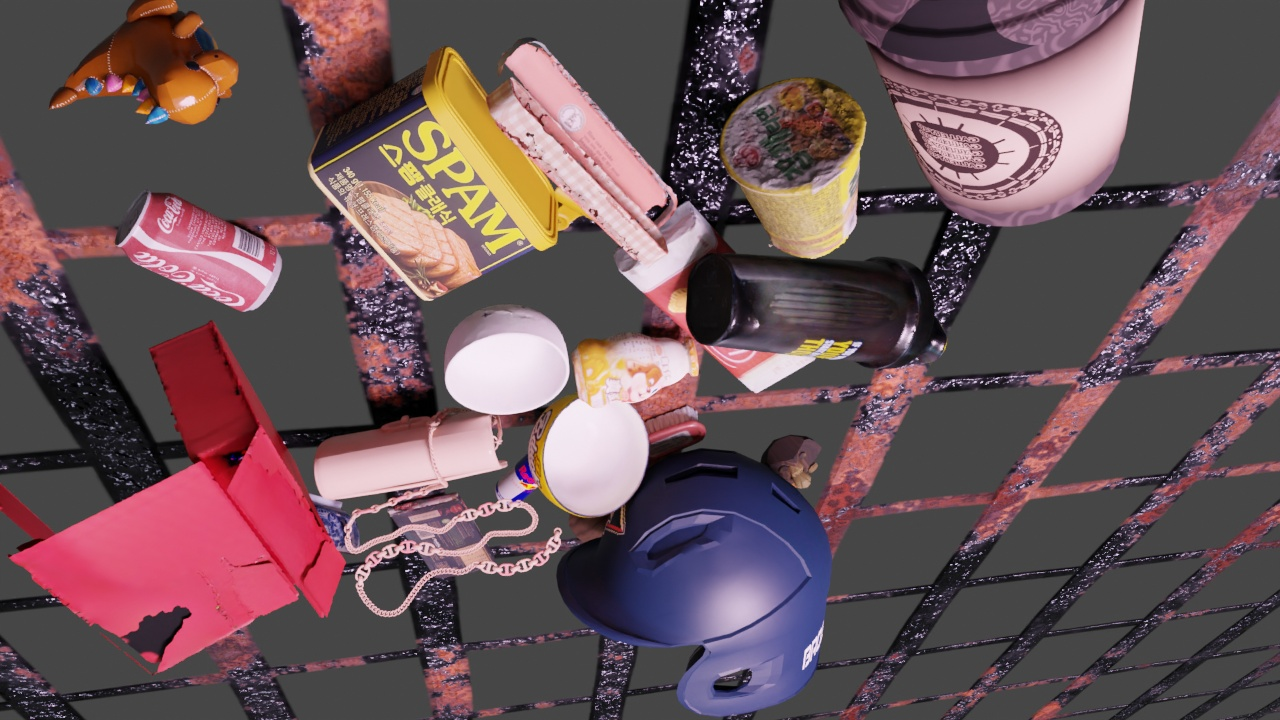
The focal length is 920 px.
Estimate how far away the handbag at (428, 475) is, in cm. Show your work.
Edge pixels: (359, 596), (560, 528)
Physical span across the line of sight ≈ 19.1 cm
Apparent span = √((560 − 359)² + (596 − 528)²) = 212 px
Depth = focal length × physical span ÷ apparent span = 920 × 19.1 ÷ 212 = 82.9 cm
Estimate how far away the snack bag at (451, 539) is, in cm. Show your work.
Edge pixels: (423, 497), (461, 568)
Physical span across the line of sight ≈ 8.8 cm
Apparent span = √((461 − 423)² + (568 − 497)²) = 81 px
Depth = focal length × physical span ÷ apparent span = 920 × 8.8 ÷ 81 = 100.0 cm
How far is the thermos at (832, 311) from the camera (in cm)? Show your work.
Edge pixels: (686, 313), (938, 319)
Physical span across the line of sight ≈ 20.4 cm
Apparent span = √((938 − 686)² + (319 − 313)²) = 252 px
Depth = focal length × physical span ÷ apparent span = 920 × 20.4 ÷ 252 = 74.5 cm
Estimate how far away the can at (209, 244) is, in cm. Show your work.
Edge pixels: (125, 216), (274, 287)
Physical span across the line of sight ≈ 11.6 cm
Apparent span = √((274 − 125)² + (287 − 216)²) = 165 px
Depth = focal length × physical span ÷ apparent span = 920 × 11.6 ÷ 165 = 64.7 cm
